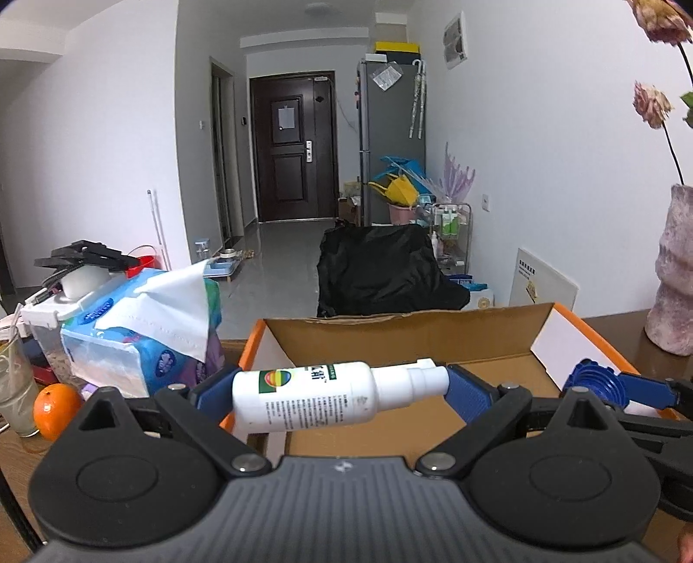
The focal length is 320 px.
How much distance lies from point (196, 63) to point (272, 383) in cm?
317.6

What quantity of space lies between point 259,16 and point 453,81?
2601mm

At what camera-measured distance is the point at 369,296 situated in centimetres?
134.7

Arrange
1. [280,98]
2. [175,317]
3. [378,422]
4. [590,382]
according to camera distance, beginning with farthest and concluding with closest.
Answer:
[280,98] > [378,422] > [175,317] > [590,382]

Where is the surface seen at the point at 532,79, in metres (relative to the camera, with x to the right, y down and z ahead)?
(0.753, -0.842, 0.942)

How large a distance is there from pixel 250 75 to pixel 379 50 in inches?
86.23

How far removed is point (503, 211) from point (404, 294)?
65.0 cm

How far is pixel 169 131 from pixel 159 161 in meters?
0.25

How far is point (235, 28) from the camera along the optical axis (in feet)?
9.41

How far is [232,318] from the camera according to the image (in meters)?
2.00

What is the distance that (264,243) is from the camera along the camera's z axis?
3481mm

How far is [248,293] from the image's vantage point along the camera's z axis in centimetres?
233.5

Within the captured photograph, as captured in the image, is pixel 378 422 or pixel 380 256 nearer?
pixel 378 422

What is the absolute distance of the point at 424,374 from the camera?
0.441 feet

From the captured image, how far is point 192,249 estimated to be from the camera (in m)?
2.46

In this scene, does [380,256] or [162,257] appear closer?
[380,256]

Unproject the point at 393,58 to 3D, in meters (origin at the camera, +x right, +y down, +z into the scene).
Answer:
(0.429, -2.035, 2.314)

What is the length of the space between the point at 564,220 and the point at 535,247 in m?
0.22

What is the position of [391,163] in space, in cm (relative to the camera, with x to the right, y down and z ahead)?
(37.6, -102.8, 249.8)

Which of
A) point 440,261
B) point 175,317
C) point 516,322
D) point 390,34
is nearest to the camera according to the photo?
point 175,317

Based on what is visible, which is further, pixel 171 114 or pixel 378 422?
pixel 171 114

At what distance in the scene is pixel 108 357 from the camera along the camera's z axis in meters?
0.19

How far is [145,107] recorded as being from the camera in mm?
1874
